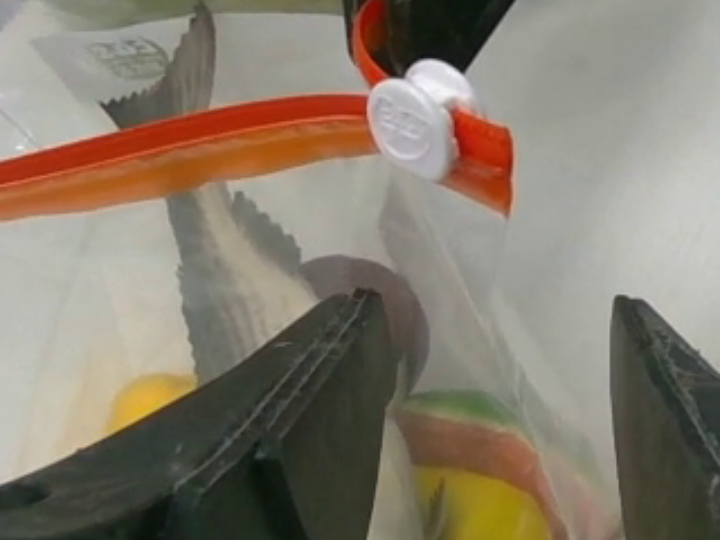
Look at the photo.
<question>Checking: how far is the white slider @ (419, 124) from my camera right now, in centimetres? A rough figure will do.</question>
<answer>14</answer>
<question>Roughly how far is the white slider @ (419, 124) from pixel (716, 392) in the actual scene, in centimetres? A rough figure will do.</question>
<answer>6</answer>
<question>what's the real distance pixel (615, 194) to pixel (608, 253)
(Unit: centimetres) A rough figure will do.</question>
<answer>3</answer>
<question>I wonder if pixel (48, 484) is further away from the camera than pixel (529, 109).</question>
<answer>no</answer>
